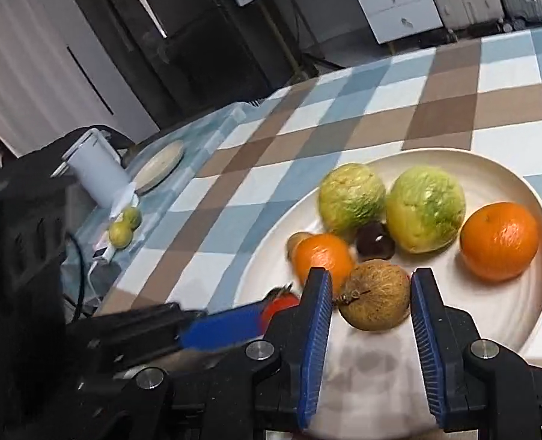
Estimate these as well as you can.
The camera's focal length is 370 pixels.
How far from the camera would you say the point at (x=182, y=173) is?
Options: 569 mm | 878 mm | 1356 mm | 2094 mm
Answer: 878 mm
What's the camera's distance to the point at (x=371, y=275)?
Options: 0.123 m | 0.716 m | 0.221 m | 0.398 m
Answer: 0.123 m
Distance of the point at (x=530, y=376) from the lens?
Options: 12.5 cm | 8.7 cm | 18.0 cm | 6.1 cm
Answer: 6.1 cm
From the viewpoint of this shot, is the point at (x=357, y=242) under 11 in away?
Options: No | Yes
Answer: Yes
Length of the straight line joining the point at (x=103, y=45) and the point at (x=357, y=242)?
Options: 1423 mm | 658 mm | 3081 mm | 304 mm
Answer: 3081 mm
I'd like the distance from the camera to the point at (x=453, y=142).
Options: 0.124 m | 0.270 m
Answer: 0.270 m
